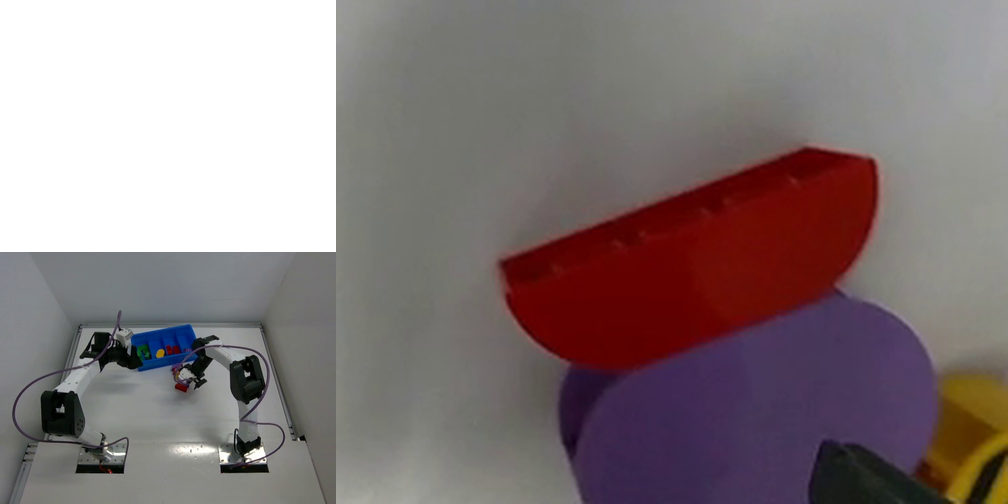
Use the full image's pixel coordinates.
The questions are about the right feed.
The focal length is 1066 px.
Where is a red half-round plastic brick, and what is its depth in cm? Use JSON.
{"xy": [696, 246], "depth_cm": 17.0}
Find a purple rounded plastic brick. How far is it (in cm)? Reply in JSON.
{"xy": [736, 427], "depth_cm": 17.6}
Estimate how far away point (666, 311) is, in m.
0.172
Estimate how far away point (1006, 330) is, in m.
0.210
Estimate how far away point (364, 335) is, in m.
0.195
